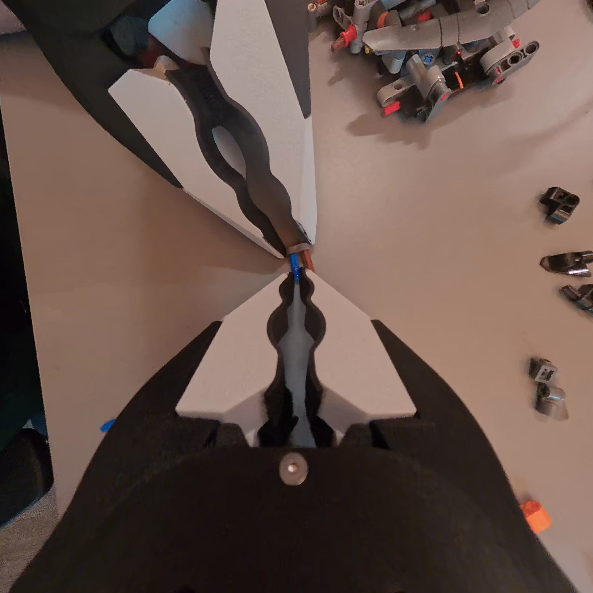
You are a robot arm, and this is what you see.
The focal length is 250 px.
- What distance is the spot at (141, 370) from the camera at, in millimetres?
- ~160 millimetres
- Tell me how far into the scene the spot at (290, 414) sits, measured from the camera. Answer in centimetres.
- ~14.9 centimetres
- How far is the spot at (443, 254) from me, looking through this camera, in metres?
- ~0.150 metres
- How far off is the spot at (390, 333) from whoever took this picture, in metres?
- ~0.089 metres
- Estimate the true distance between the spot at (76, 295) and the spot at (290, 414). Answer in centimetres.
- ~16.3 centimetres
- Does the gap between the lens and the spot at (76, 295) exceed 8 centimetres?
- yes
